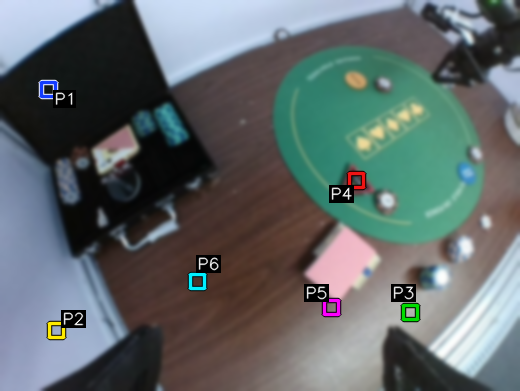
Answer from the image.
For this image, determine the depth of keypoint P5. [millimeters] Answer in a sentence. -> The camera is 393 millimeters from keypoint P5.
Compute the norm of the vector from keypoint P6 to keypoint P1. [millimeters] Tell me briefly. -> roughly 416 millimeters
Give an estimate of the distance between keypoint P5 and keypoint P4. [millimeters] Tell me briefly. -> Just about 212 millimeters.
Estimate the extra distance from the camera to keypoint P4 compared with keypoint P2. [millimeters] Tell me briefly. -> By about 157 millimeters.
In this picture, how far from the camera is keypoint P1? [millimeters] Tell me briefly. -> Roughly 336 millimeters from the viewpoint.
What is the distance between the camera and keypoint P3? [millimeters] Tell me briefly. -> About 387 millimeters.
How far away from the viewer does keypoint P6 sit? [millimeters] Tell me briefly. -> Maybe 404 millimeters.
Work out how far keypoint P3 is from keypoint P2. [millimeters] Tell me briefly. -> Straight line: 555 millimeters.
